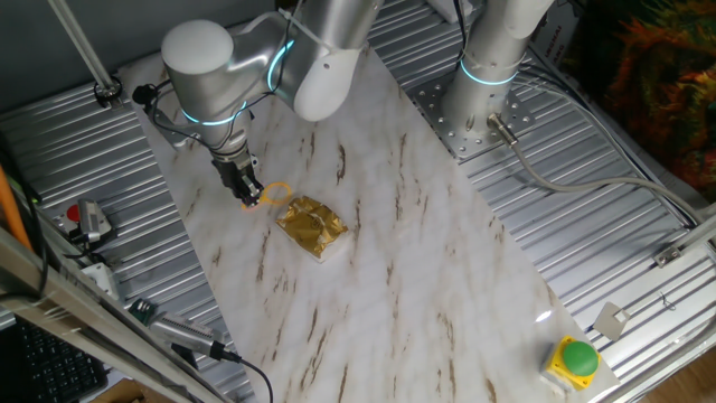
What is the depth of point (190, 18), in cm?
67.0
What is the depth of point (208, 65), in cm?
68.6
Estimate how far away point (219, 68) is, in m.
0.701
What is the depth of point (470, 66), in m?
1.077
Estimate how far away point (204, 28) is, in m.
0.665
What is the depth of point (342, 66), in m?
0.714
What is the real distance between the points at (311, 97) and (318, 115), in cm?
4.2
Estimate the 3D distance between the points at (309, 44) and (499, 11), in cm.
41.7
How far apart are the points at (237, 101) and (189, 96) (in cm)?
7.4
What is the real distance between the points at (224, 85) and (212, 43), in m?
0.075
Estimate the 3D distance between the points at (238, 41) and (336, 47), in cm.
13.6
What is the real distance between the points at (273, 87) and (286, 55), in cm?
5.6
